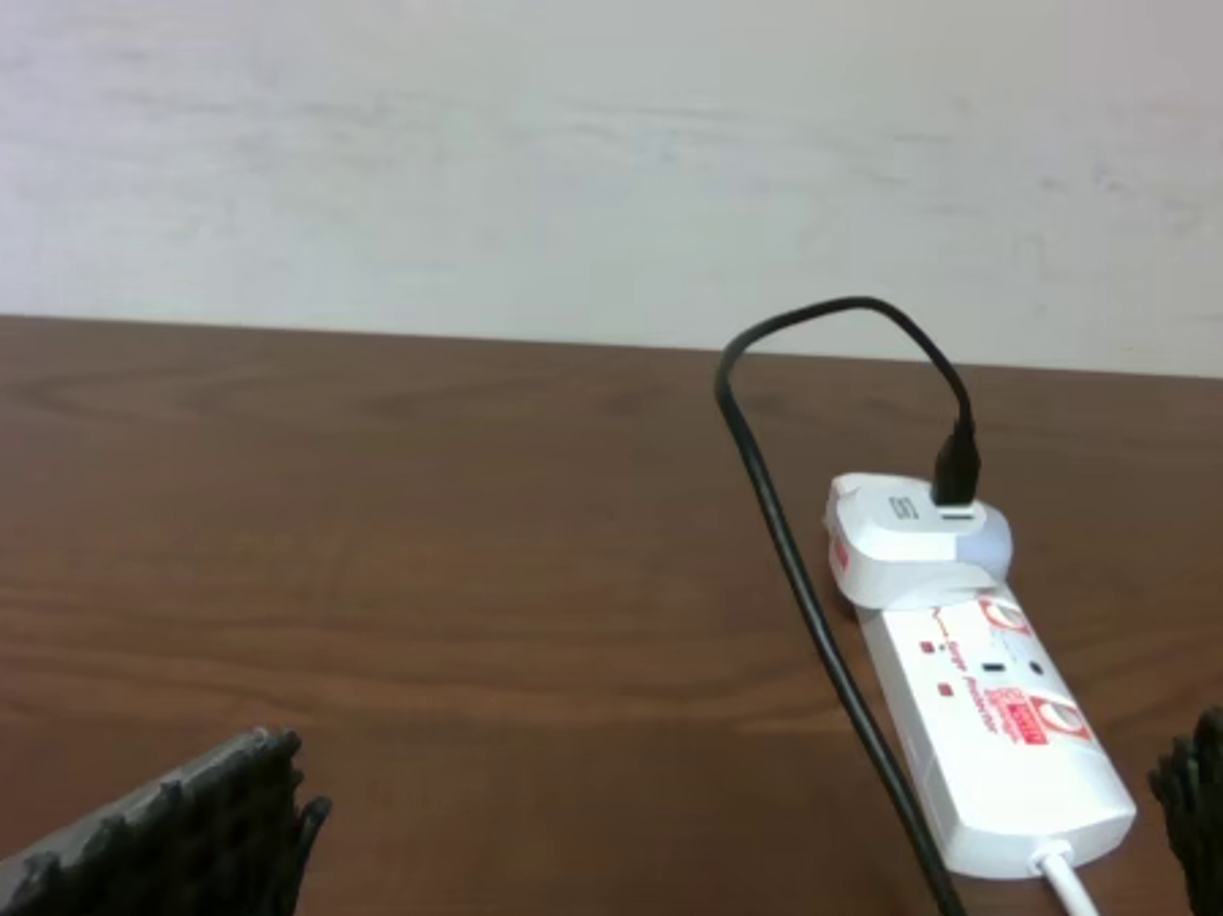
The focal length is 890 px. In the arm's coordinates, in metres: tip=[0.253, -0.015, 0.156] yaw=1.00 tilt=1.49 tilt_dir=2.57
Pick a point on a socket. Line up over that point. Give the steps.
Socket: at (998, 713)
Going straight down, the gripper lands: below the picture
Error right in the picture ≈ 0.107 m
Error up in the picture ≈ 0.163 m
Picture right, in the arm's axes = (cos(yaw), sin(yaw)) = (cos(1.00), sin(1.00)) = (0.540, 0.841)
Picture up, in the arm's axes = (-sin(yaw), cos(yaw)) = (-0.841, 0.540)
Move = error right × picture right + error up × picture up = 0.107 × (0.540, 0.841) + 0.163 × (-0.841, 0.540) = (-0.079, 0.178) m
Target = tip + move = (0.253, -0.015) + (-0.079, 0.178) = (0.174, 0.163) m
Length of the move = √((-0.079)² + 0.178²) = 0.195 m
Lined up to begin with (within 0.02 m)? 0.195 ≥ 0.02, so no
